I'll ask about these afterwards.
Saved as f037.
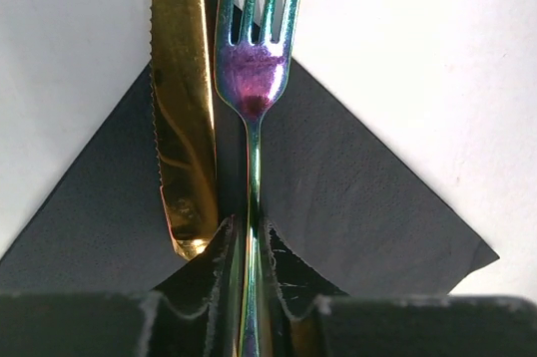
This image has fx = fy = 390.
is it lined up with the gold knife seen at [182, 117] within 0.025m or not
no
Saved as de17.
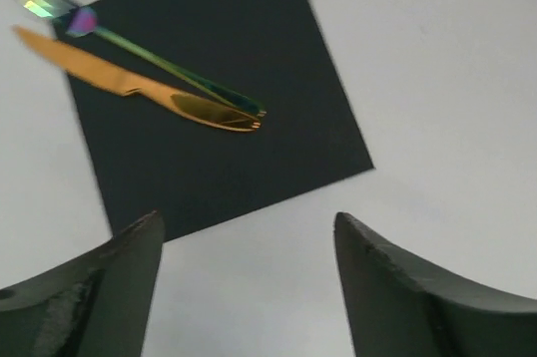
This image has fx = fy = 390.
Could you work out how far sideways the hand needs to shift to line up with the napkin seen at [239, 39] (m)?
left 0.006
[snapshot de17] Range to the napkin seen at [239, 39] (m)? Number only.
0.294
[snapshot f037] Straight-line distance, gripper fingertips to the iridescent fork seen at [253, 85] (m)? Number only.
0.054
